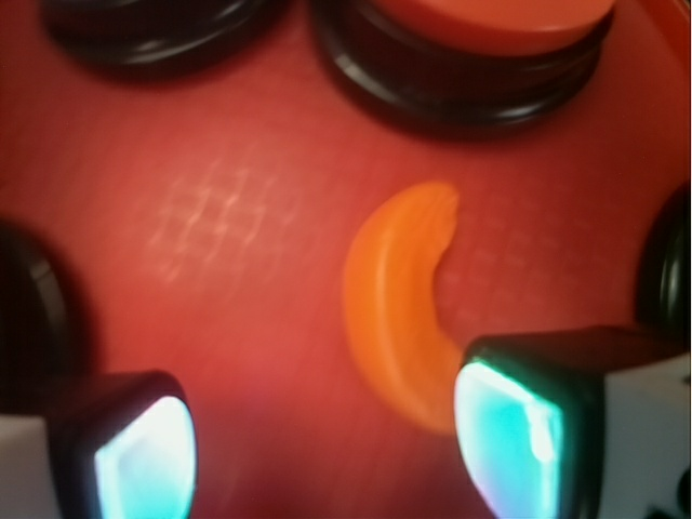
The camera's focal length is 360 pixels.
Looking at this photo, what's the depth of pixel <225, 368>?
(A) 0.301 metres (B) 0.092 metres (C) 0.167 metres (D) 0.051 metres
B

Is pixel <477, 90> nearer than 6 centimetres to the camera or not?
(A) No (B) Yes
A

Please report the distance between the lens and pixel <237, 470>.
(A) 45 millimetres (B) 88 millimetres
B

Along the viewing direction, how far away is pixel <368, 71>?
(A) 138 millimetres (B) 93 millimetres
B

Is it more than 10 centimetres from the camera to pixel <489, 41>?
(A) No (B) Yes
A

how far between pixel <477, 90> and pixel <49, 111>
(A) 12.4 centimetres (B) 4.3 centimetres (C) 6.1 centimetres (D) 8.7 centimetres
A

